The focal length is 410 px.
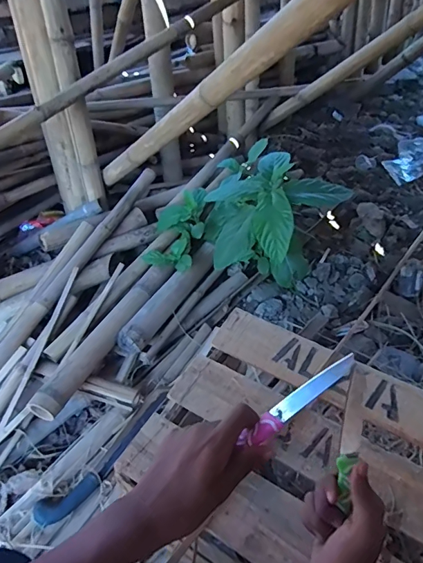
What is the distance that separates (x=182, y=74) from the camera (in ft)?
6.229

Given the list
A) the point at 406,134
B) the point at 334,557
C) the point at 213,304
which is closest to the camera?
the point at 334,557

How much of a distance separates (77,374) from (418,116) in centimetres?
229.4

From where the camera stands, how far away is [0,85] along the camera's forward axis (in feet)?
7.018

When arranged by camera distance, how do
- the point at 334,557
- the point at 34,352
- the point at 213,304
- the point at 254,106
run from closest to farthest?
the point at 334,557 → the point at 34,352 → the point at 213,304 → the point at 254,106

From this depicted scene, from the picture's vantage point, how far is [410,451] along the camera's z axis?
2.835 feet

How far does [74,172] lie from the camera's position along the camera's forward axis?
1.429 metres

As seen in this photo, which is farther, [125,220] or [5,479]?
[125,220]

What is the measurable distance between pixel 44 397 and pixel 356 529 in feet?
2.472

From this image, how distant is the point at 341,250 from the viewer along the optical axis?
1.520 meters

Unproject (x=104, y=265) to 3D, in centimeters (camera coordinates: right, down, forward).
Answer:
(-33.5, -5.1, 129.2)

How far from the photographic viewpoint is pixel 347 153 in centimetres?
200.2

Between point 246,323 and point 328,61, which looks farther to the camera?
point 328,61

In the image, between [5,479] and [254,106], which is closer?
[5,479]

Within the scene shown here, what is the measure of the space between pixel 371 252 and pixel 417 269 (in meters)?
0.163

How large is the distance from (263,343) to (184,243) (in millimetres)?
656

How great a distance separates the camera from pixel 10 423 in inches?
37.70

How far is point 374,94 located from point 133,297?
2.186 meters

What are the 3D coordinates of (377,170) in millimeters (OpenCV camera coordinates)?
(752, -505, 1863)

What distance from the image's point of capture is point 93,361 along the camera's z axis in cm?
102.7

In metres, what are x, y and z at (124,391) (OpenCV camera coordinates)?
(-0.217, 0.276, 1.029)

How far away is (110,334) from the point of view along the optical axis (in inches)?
41.93

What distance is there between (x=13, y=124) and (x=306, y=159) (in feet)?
4.409
